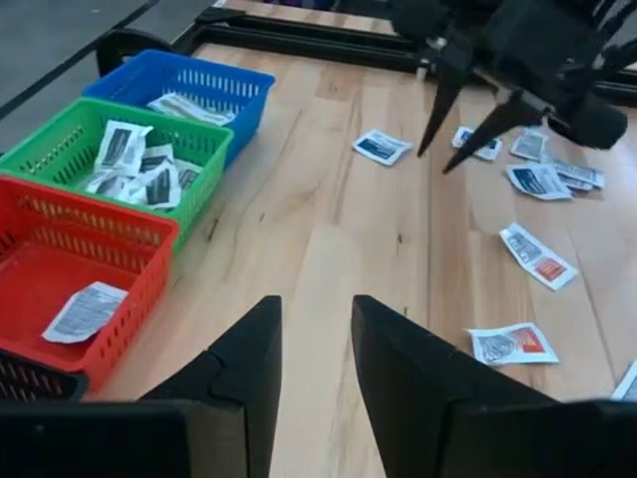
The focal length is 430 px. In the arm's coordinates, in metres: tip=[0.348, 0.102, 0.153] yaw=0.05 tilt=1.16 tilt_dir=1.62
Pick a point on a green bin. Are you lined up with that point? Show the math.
Green bin: pixel (53, 138)
Going straight down, the gripper lands: below the image
Error right in the image ≈ -0.201 m
Error up in the image ≈ 0.255 m
Image right, in the arm's axes = (cos(yaw), sin(yaw)) = (cos(0.05), sin(0.05)) = (0.999, 0.050)
Image up, in the arm's axes = (-sin(yaw), cos(yaw)) = (-0.050, 0.999)
Move = error right × image right + error up × image up = -0.201 × (0.999, 0.050) + 0.255 × (-0.050, 0.999) = (-0.214, 0.245) m
New position = tip + move = (0.348, 0.102) + (-0.214, 0.245) = (0.134, 0.347) m
Distance to move = √((-0.214)² + 0.245²) = 0.325 m
Lined up (within 0.02 m)? 0.325 ≥ 0.02, so no
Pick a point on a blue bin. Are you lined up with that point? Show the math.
Blue bin: pixel (138, 80)
Going straight down, the gripper lands: below the image
Error right in the image ≈ -0.161 m
Error up in the image ≈ 0.382 m
Image right, in the arm's axes = (cos(yaw), sin(yaw)) = (cos(0.05), sin(0.05)) = (0.999, 0.050)
Image up, in the arm's axes = (-sin(yaw), cos(yaw)) = (-0.050, 0.999)
Move = error right × image right + error up × image up = -0.161 × (0.999, 0.050) + 0.382 × (-0.050, 0.999) = (-0.180, 0.374) m
New position = tip + move = (0.348, 0.102) + (-0.180, 0.374) = (0.168, 0.476) m
Distance to move = √((-0.180)² + 0.374²) = 0.415 m
Lined up (within 0.02 m)? 0.415 ≥ 0.02, so no
